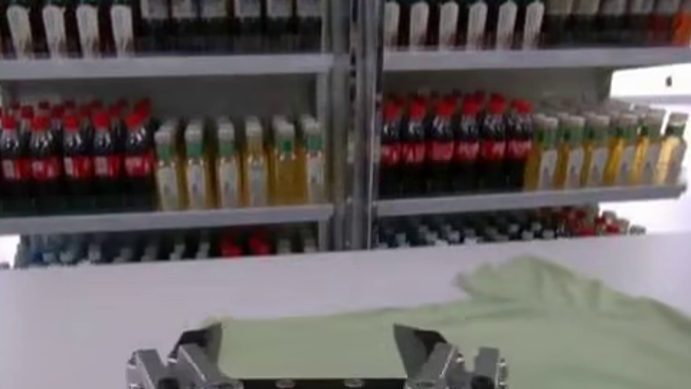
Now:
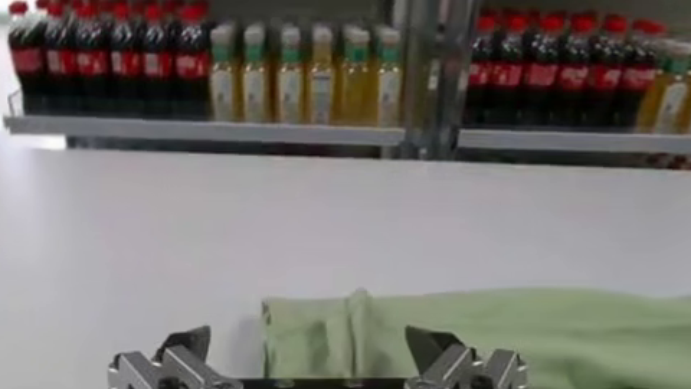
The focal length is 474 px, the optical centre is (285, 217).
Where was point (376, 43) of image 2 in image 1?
[301, 135]
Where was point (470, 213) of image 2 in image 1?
[371, 301]
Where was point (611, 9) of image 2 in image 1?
[496, 85]
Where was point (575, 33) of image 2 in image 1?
[465, 115]
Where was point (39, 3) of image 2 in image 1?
out of view
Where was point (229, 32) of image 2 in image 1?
[171, 132]
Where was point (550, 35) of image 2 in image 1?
[445, 118]
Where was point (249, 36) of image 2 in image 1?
[190, 135]
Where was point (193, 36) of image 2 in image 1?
[138, 138]
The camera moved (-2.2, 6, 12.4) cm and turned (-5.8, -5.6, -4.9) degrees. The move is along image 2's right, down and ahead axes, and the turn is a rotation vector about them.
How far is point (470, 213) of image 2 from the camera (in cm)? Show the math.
Match in image 1: (371, 301)
Lens distortion: small
With the camera's turn undone = (371, 301) rotated by (5.8, 5.6, 4.9) degrees = (413, 263)
Shift in x = 413 - 470 = -57 px
Pixels from centre = 413 - 285 = 128 px
Depth = (focal length × move right - pixels from centre × move ahead) / shift = (474 × (-2.2) - 128 × 12.4) / (-57) = (-1042.8 - 1587.2) / (-57) = -2630 / (-57) = 46.1 cm
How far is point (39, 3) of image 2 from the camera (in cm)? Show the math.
Match in image 1: out of view, so can't triangulate
Depth by eye ≈ 108.0 cm
